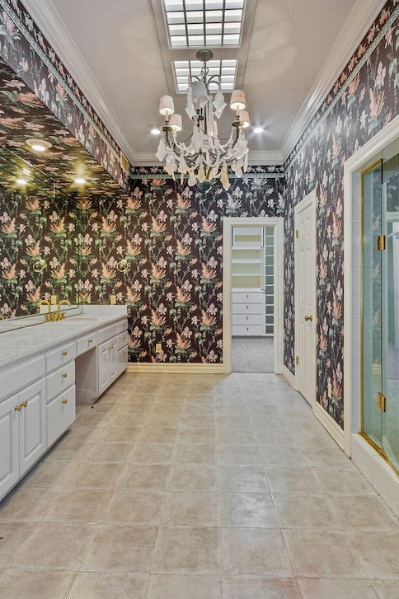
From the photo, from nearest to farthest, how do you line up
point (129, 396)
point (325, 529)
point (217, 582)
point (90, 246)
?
point (217, 582), point (325, 529), point (129, 396), point (90, 246)

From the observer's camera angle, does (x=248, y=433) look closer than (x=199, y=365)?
Yes

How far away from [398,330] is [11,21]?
265cm

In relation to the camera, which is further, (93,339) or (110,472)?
(93,339)

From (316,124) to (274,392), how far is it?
2810 millimetres

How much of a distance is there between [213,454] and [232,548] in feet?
3.26

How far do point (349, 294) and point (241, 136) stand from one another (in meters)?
1.37

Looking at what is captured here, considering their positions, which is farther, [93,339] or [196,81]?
[93,339]

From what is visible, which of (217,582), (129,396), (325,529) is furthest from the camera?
(129,396)

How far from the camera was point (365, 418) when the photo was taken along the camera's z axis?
2768 mm

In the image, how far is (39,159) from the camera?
341cm

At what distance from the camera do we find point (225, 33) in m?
2.39

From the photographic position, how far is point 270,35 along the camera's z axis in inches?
95.6

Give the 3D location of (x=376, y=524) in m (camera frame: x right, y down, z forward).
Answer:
(0.90, 1.14, 2.14)

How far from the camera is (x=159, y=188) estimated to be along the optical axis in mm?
5232

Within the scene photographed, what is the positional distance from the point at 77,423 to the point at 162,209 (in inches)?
113

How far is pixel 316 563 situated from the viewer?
1.86 metres

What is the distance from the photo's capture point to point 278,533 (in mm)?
2069

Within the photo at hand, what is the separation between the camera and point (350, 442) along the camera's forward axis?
2.85 meters

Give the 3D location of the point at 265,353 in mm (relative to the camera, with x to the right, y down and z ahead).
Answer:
(1084, 885, 6718)

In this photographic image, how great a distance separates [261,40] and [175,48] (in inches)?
22.4

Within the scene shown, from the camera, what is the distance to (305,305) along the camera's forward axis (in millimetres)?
4139

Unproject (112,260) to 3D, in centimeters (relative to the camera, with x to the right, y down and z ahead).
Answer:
(-116, -53, 528)
